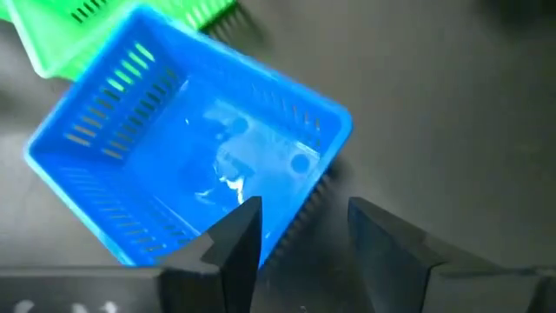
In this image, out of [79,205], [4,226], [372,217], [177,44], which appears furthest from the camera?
[4,226]

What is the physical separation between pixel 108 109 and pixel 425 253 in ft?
0.637

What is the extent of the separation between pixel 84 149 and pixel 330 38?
0.184 metres

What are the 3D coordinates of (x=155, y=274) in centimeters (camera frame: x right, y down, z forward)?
(-1.6, 1.4, 3.5)

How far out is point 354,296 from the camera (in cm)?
15.9

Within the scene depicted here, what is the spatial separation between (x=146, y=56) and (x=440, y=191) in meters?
0.200

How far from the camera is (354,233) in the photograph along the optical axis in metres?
0.097

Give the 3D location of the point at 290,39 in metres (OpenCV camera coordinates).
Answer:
(0.007, -0.088, 0.208)

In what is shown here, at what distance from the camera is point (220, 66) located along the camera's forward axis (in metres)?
0.166

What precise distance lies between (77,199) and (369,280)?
0.480ft

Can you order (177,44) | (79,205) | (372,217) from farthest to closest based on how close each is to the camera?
(177,44) → (79,205) → (372,217)

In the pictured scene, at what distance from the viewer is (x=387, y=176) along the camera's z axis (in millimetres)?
170

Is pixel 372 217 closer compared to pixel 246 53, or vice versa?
pixel 372 217

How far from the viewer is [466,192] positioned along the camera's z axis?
0.521 ft

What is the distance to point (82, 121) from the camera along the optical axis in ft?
0.565

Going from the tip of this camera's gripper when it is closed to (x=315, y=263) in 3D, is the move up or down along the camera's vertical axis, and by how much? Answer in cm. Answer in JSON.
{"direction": "down", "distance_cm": 4.3}

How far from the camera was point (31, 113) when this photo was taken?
9.79 inches

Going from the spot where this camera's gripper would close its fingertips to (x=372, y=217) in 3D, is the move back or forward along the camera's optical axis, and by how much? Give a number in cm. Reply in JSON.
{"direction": "back", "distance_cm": 2.6}

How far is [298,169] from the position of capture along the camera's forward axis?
0.181 metres

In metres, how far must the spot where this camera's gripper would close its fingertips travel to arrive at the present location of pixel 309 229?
0.068

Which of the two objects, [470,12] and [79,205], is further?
[470,12]

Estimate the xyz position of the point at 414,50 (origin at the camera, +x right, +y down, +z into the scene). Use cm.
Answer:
(8.9, -7.2, 18.5)

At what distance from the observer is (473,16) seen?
0.597ft

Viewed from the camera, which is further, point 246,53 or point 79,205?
point 246,53

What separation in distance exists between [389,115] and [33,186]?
11.08 inches

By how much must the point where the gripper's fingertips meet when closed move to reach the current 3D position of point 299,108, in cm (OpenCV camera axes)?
(0.0, -4.5, 3.7)

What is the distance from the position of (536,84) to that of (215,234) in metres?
0.201
